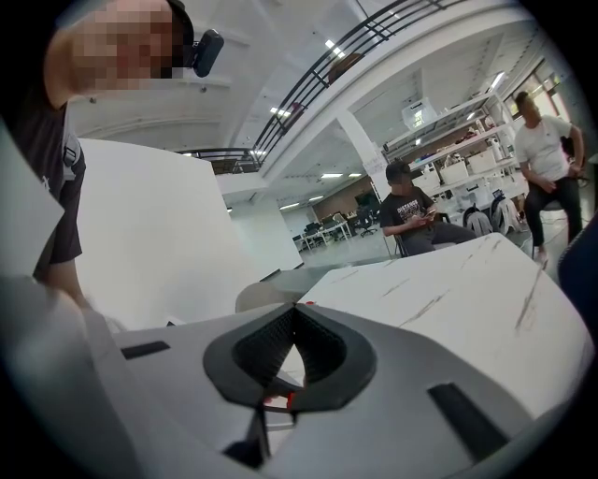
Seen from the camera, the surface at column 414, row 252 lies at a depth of 2.8ft.
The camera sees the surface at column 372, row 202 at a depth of 17.9ft.
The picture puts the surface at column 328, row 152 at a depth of 10.4ft.
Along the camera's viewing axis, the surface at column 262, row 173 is 11.0ft out.
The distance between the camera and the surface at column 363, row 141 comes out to 5.5ft.
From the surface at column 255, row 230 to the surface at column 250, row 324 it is 14.6ft.
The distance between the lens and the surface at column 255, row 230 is 14.1ft.
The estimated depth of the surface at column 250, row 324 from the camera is 0.2ft.
